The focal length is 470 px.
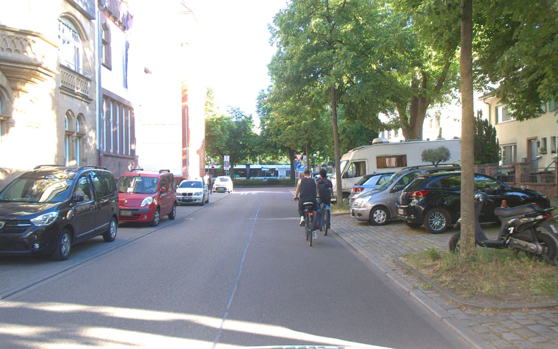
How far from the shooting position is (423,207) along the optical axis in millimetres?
11848

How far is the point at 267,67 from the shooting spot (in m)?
19.3

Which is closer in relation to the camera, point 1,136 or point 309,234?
point 309,234

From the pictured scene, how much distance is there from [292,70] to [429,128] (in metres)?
26.3

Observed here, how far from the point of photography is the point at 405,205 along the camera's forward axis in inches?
493

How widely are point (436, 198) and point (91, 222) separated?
27.2 feet

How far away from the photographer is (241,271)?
7858mm

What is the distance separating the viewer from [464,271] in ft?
22.3

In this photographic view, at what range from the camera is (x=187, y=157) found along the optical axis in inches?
1722

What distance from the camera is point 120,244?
38.1 feet

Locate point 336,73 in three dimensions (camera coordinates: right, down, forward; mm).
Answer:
(1947, -3421, 17086)

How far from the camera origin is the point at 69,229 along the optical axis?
934cm

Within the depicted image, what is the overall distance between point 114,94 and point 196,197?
6.93 m

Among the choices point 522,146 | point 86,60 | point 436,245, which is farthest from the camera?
point 522,146

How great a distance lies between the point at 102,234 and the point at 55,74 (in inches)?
233

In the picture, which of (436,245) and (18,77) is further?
(18,77)

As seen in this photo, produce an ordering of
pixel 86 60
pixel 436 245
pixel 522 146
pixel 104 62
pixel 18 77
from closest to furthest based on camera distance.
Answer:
pixel 436 245, pixel 18 77, pixel 86 60, pixel 104 62, pixel 522 146

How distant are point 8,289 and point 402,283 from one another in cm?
581

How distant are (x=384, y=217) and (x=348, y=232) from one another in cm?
170

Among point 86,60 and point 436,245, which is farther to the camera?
point 86,60

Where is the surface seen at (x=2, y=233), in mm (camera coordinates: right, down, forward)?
(-5046, 1055, 8421)

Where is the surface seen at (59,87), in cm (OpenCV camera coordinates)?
(-809, -288, 1690)

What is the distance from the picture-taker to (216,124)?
181 feet
